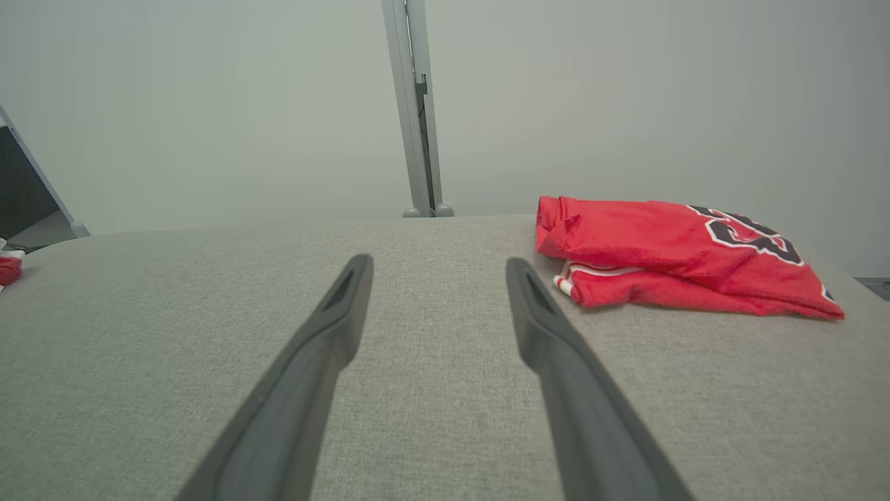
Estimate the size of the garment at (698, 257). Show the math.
True size ≈ 21.1 cm
Edges: (537, 250), (806, 263)
Size in pixels = √((806 - 537)² + (263 - 250)²) = 269 px
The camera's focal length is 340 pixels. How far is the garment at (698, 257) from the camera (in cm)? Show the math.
Distance from the camera = focal length × true size / size in pixels = 340 × 21.1 / 269 = 26.7 cm
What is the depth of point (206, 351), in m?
0.252
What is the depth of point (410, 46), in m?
0.583
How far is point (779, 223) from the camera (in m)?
0.648
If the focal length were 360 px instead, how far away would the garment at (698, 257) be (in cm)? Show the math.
Distance from the camera = focal length × true size / size in pixels = 360 × 21.1 / 269 = 28.2 cm
